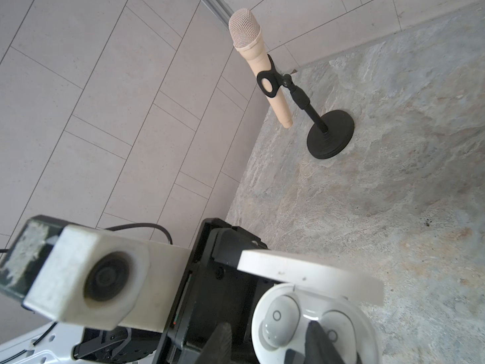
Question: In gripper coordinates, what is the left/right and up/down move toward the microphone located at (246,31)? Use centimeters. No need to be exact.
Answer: 3 cm left and 15 cm up

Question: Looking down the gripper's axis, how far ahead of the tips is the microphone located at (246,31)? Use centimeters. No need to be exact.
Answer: approximately 35 cm

